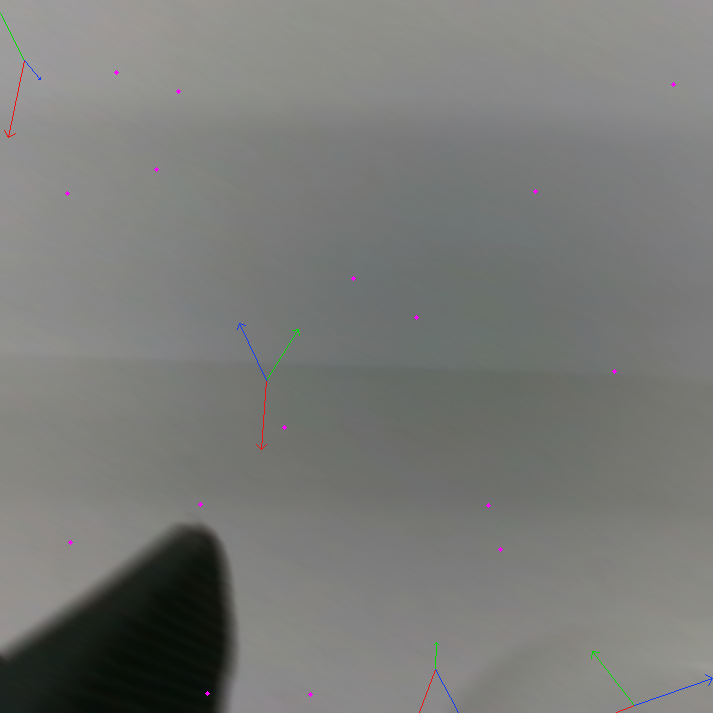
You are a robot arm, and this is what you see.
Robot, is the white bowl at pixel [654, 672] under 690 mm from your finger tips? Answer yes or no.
yes
